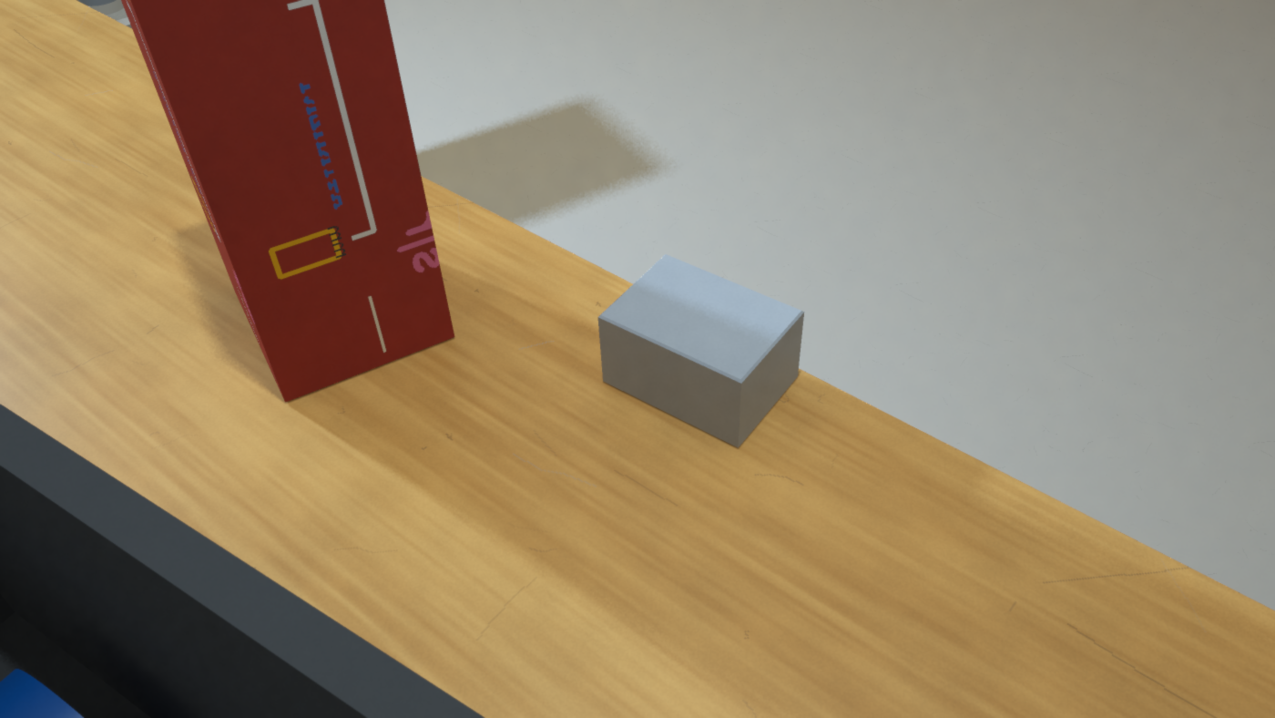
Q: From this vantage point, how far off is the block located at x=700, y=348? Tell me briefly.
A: The depth is 33.3 cm.
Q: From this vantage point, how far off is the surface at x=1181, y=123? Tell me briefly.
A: The depth is 208.4 cm.
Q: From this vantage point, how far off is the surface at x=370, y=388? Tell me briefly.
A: The depth is 37.0 cm.
